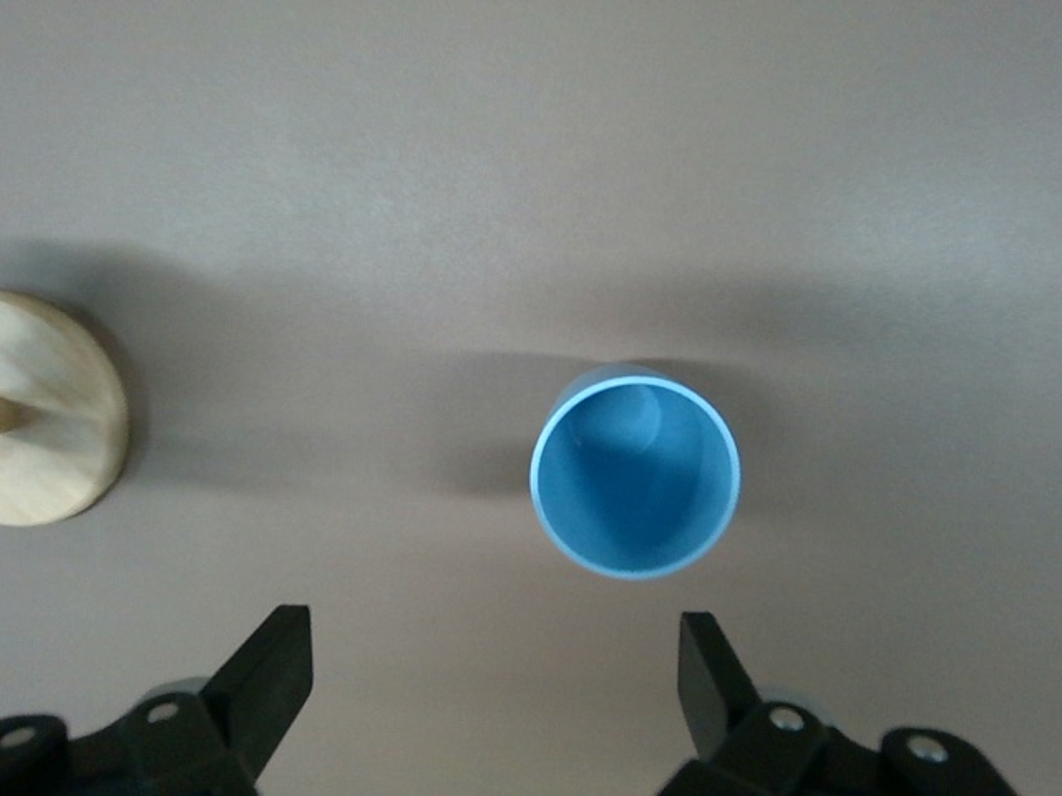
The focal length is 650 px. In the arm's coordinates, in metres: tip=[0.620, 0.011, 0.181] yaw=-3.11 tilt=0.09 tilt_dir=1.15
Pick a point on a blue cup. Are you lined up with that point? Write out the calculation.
Blue cup: at (636, 468)
Where the gripper would land: (531, 461)
Gap right in the image ≈ 0.056 m
Gap up in the image ≈ -0.002 m
Image right, in the arm's axes = (cos(yaw), sin(yaw)) = (cos(-3.11), sin(-3.11)) = (-1.000, -0.032)
Image up, in the arm's axes = (-sin(yaw), cos(yaw)) = (0.032, -1.000)
Move = gap right * image right + gap up * image up = 0.056 * (-1.000, -0.032) + (-0.002) * (0.032, -1.000) = (-0.056, 0.000) m
Goal = tip + move = (0.620, 0.011) + (-0.056, 0.000) = (0.564, 0.011) m
Length of the move = sqrt((-0.056)^2 + 0.000^2) = 0.056 m
Lined up (within 0.02 m)? 0.056 >= 0.02, so no
